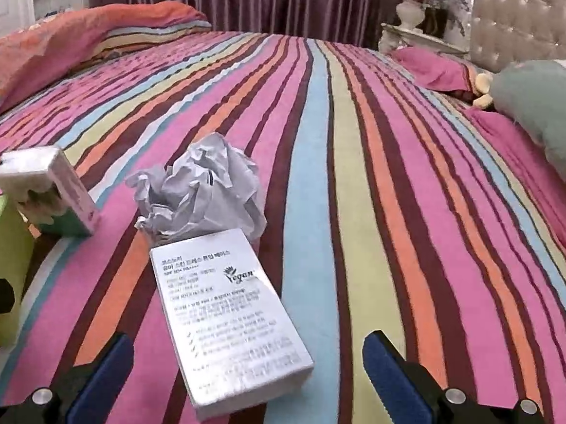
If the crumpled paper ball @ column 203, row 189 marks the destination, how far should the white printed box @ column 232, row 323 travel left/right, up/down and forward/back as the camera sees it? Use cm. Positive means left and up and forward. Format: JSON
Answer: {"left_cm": 1.6, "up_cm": 5.8, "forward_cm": 2.7}
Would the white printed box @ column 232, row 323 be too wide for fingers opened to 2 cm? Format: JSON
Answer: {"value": true}
